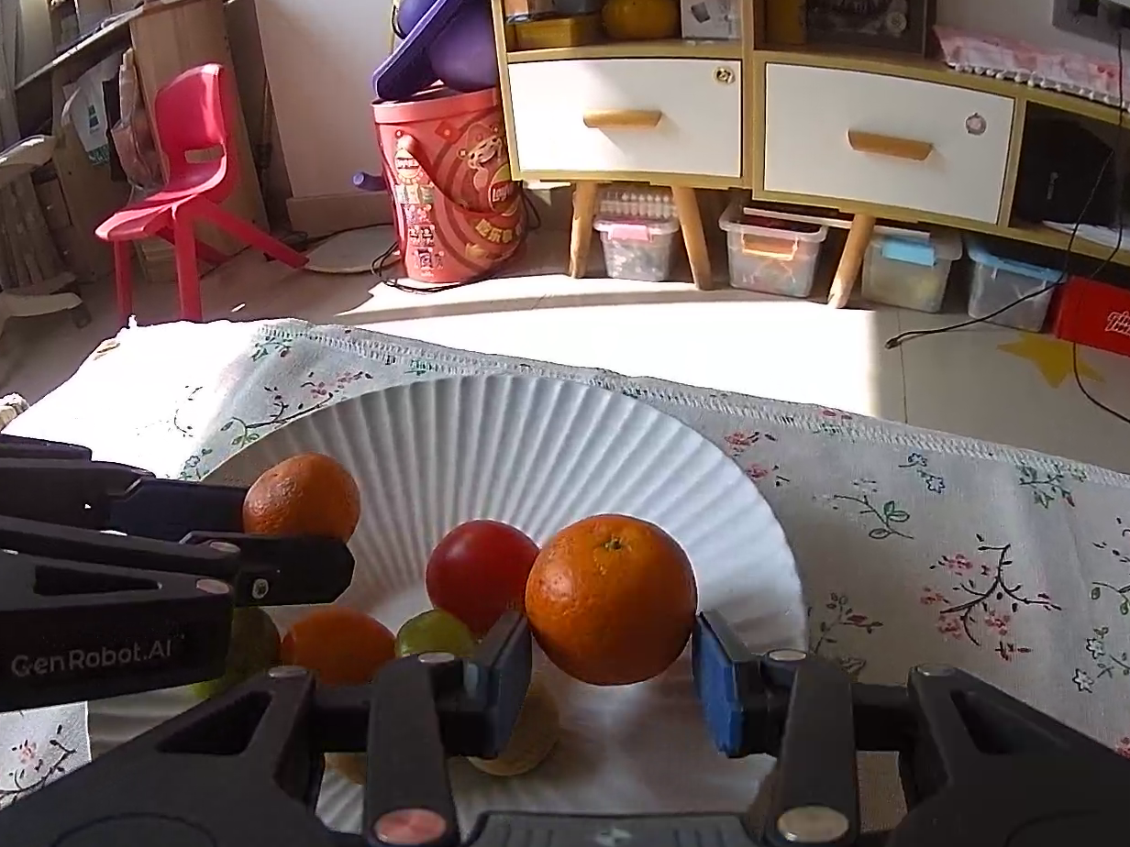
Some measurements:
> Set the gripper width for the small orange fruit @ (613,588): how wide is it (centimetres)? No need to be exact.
3 cm
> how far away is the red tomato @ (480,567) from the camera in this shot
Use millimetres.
194 mm
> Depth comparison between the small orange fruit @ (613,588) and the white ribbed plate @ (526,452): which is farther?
the white ribbed plate
